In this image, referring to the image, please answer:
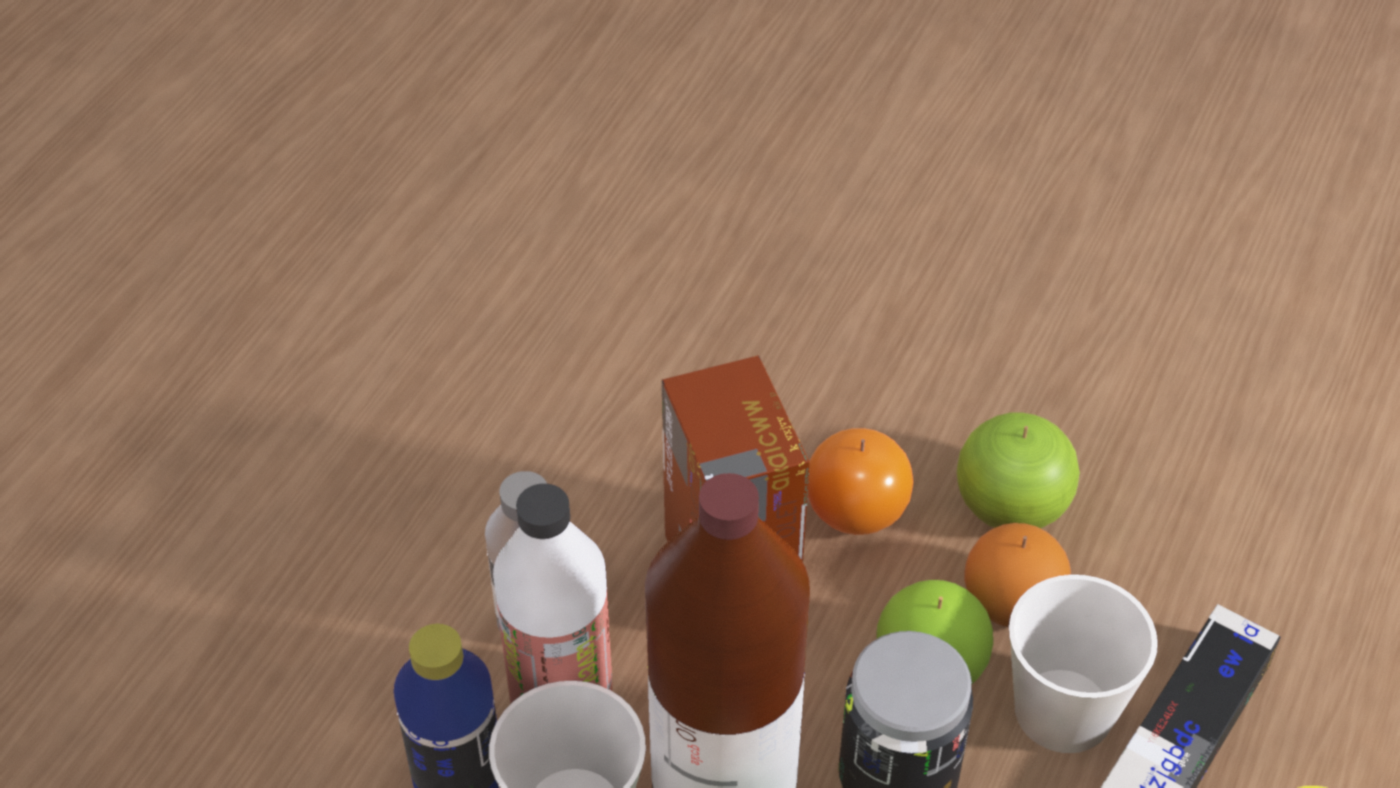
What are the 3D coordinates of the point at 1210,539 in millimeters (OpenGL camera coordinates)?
(350, -100, -1380)

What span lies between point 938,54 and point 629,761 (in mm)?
757

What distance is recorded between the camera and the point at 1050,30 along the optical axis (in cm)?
173.7

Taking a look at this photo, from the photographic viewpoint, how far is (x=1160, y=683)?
4.281ft

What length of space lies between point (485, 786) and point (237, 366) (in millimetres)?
418

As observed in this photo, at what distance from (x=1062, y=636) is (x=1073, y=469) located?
122mm

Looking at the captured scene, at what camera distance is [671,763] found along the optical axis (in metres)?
1.149

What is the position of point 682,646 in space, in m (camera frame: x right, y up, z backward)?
(-0.009, -0.131, -1.048)

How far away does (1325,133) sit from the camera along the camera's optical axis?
5.414 ft

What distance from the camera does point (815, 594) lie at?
135.1 cm

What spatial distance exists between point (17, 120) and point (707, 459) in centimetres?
76.9

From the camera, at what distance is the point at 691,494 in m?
1.256

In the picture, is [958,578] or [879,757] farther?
[958,578]

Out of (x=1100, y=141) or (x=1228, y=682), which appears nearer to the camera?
(x=1228, y=682)

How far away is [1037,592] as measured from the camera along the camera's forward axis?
4.101 feet

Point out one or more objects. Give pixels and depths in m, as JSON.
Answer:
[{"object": "bottle", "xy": [726, 647], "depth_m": 1.041}, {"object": "jar", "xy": [905, 714], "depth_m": 1.161}]

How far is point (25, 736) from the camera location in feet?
4.197

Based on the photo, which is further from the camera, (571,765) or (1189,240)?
(1189,240)
